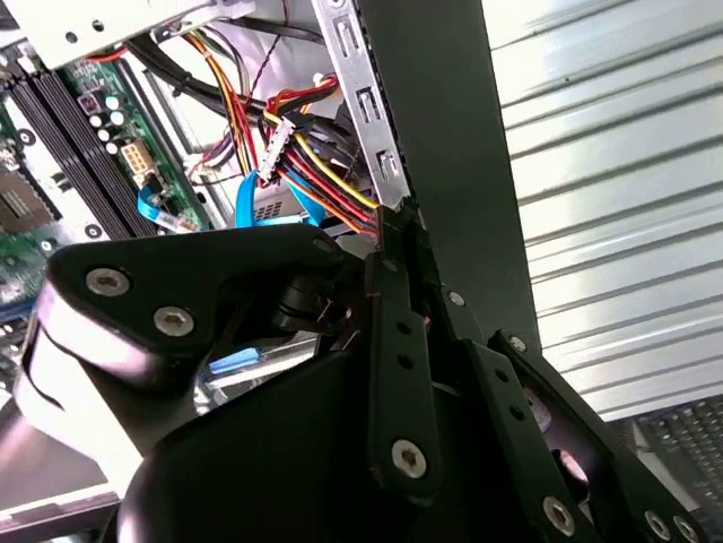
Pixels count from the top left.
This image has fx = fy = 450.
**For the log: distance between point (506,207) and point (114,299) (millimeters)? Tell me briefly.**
The direct distance between point (506,207) and point (114,299) works out to 137 mm.

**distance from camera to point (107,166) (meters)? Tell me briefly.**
From where the picture was taken, point (107,166) is about 0.304 m away.

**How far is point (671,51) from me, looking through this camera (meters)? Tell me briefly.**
Seen from the camera, point (671,51) lies at a depth of 0.301 m.

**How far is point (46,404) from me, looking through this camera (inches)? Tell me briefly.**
The range from the camera to point (46,404) is 3.0 in.

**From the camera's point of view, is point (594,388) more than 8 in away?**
Yes.

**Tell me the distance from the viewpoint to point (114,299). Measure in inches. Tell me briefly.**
The depth of point (114,299) is 2.7 in.

